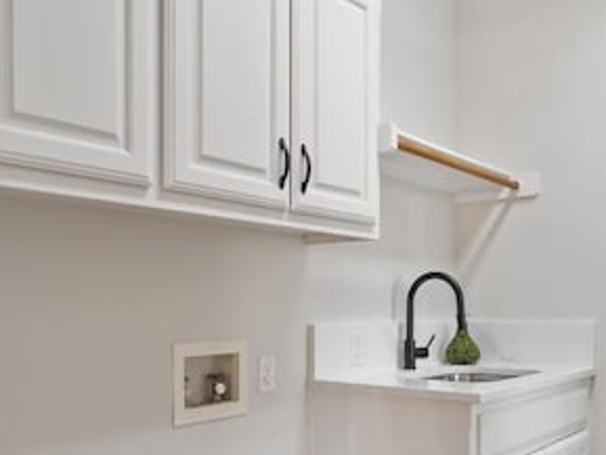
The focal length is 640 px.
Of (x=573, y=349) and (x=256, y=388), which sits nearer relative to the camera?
(x=256, y=388)

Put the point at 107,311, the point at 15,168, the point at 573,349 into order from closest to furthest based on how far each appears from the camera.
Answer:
the point at 15,168 → the point at 107,311 → the point at 573,349

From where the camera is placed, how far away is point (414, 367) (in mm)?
2309

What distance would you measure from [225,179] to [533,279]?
1565 mm

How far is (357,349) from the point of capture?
2213 millimetres

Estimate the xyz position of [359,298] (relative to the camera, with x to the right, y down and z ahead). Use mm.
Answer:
(210, 261, 2290)

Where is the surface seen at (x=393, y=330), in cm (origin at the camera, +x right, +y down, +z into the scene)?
(35, 39, 237)

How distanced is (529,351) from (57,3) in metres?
2.05

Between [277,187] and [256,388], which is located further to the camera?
[256,388]

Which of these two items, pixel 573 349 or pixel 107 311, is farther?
pixel 573 349

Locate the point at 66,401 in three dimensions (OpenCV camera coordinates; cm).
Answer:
(-53, 40, 150)

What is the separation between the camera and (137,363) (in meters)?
1.64

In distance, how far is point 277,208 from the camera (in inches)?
64.2

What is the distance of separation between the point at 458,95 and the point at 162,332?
6.03 ft

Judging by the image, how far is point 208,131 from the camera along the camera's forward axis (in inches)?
58.1

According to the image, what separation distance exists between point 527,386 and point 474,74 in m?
1.56

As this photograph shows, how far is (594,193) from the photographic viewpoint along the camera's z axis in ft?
7.96

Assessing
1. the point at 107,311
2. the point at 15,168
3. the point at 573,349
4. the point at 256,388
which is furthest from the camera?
the point at 573,349

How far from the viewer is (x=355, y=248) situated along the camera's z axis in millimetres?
2297

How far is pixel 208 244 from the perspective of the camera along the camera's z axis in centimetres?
184

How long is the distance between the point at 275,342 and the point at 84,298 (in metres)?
0.62

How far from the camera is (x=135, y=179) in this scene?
1.34 metres

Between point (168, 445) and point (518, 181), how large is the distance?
1.75 m
